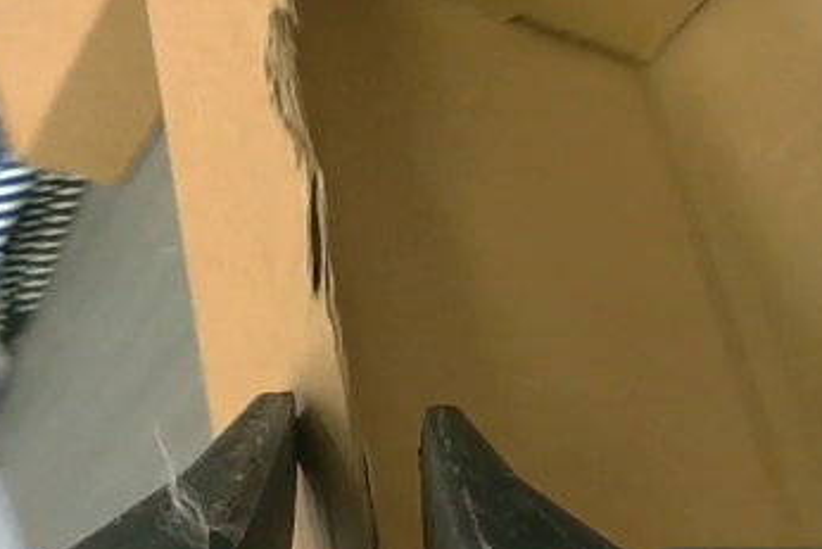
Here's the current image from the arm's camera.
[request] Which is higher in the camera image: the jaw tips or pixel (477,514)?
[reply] In the camera image, the jaw tips appear higher than pixel (477,514).
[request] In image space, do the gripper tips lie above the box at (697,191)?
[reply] No.
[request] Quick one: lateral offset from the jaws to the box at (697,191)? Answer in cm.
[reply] It comes to 11.1 cm right.
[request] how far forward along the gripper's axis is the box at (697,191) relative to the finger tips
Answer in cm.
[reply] 14.1 cm along the approach axis.
